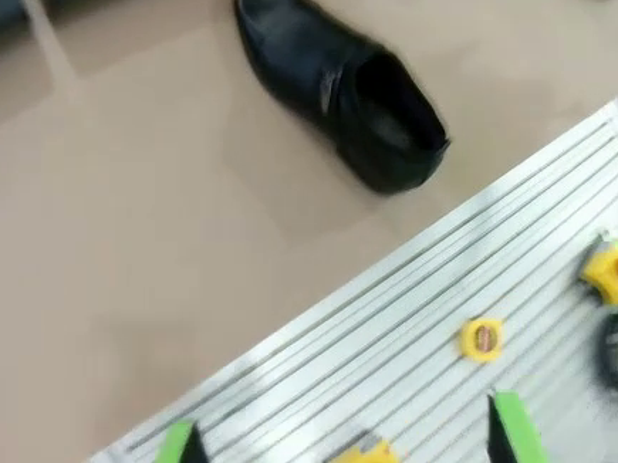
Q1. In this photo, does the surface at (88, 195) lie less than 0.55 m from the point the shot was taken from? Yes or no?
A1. Yes.

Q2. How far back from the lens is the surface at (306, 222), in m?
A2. About 0.487 m.

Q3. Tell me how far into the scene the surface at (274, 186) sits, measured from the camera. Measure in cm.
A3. About 48.5 cm.

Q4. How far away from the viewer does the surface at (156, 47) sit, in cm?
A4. About 47.4 cm.

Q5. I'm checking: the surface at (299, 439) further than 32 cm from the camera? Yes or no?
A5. Yes.

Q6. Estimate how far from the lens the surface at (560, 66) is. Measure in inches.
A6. About 25.0 in.

